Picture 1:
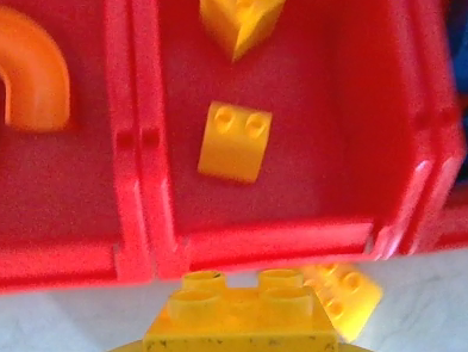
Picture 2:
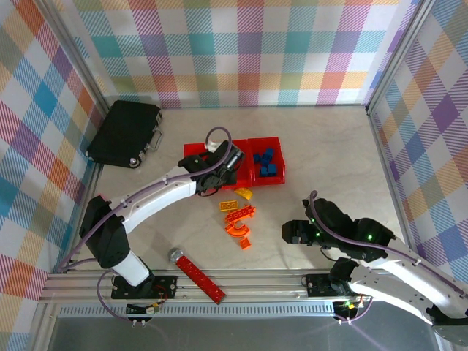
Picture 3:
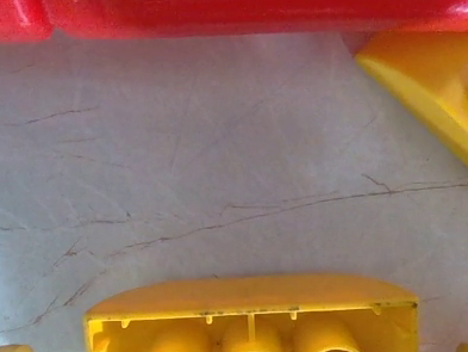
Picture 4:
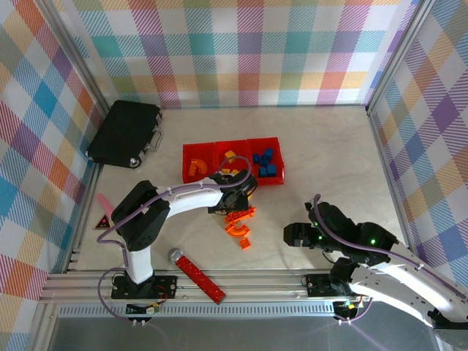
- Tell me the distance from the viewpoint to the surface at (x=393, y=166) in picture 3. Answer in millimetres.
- 108 mm
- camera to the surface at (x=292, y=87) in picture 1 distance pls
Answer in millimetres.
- 273 mm
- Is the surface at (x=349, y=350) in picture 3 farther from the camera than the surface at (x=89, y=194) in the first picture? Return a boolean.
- False
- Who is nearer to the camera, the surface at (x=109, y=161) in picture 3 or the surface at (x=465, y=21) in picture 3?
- The surface at (x=465, y=21) in picture 3
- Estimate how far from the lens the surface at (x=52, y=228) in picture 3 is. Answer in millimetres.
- 110 mm
